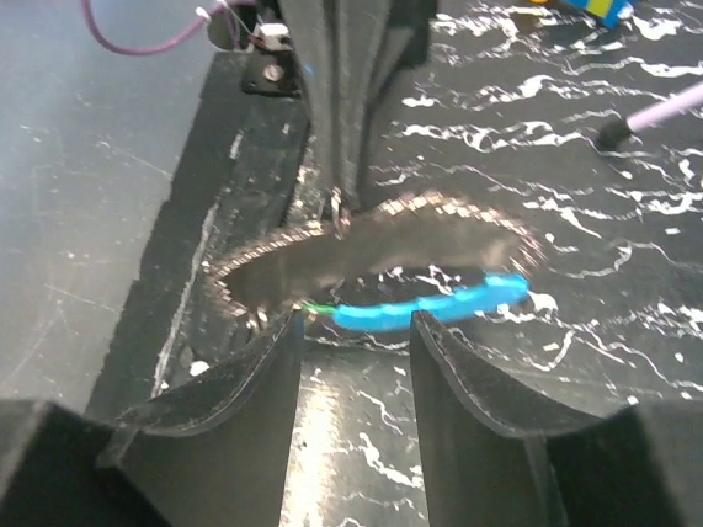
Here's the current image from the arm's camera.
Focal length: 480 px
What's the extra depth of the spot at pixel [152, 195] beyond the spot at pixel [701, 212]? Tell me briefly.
3.3 in.
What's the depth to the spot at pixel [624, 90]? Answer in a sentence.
It's roughly 17.1 in from the lens.
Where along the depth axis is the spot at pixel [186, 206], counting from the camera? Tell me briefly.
Estimated at 17.9 in.
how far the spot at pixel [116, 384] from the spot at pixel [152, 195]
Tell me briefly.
Around 7.1 in.
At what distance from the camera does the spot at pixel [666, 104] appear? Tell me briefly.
14.3 in, roughly.
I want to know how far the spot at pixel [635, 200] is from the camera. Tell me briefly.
Roughly 15.5 in from the viewpoint.
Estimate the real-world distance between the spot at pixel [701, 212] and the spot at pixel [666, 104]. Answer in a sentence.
My estimate is 3.6 in.
